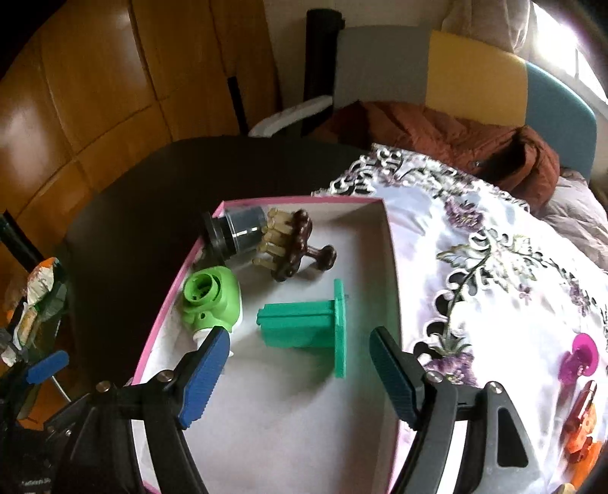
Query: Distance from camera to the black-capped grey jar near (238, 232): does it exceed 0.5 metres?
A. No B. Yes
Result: A. No
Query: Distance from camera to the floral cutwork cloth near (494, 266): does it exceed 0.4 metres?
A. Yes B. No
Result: B. No
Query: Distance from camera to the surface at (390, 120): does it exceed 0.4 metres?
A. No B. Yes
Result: B. Yes
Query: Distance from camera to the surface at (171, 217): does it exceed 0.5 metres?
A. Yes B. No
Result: B. No
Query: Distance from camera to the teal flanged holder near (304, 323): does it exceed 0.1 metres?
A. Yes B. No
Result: A. Yes
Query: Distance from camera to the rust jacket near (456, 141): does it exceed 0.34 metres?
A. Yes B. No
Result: A. Yes
